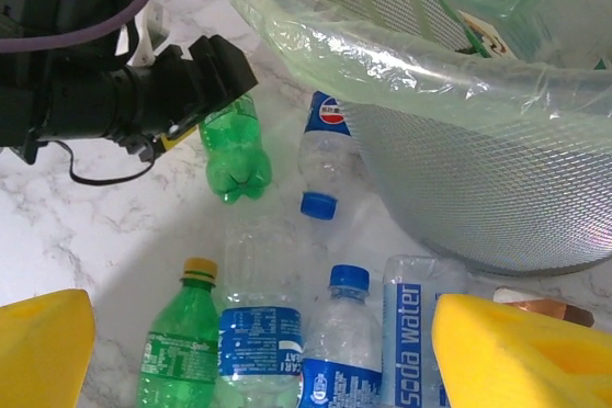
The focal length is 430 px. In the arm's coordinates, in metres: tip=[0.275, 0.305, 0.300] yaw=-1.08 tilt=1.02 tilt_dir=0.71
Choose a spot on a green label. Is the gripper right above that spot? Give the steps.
Green label: pixel (171, 355)
Going straight down, the gripper lands at: (383, 381)
Offset right in the image ≈ -0.153 m
Offset up in the image ≈ 0.018 m
Image right, in the arm's axes = (cos(yaw), sin(yaw)) = (cos(-1.08), sin(-1.08)) = (0.471, -0.882)
Image up, in the arm's axes = (-sin(yaw), cos(yaw)) = (0.882, 0.471)
Move = offset right × image right + offset up × image up = -0.153 × (0.471, -0.882) + 0.018 × (0.882, 0.471) = (-0.056, 0.143) m
New position = tip + move = (0.275, 0.305) + (-0.056, 0.143) = (0.219, 0.448) m
Distance to move = √((-0.056)² + 0.143²) = 0.154 m
Lined up (within 0.02 m)? 0.154 ≥ 0.02, so no
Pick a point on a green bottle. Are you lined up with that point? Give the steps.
Green bottle: pixel (230, 133)
Going straight down, the gripper lands at: (383, 381)
Offset right in the image ≈ -0.112 m
Offset up in the image ≈ 0.211 m
Image right, in the arm's axes = (cos(yaw), sin(yaw)) = (cos(-1.08), sin(-1.08)) = (0.471, -0.882)
Image up, in the arm's axes = (-sin(yaw), cos(yaw)) = (0.882, 0.471)
Move = offset right × image right + offset up × image up = -0.112 × (0.471, -0.882) + 0.211 × (0.882, 0.471) = (0.133, 0.198) m
New position = tip + move = (0.275, 0.305) + (0.133, 0.198) = (0.408, 0.503) m
Distance to move = √(0.133² + 0.198²) = 0.239 m
Lined up (within 0.02 m)? 0.239 ≥ 0.02, so no
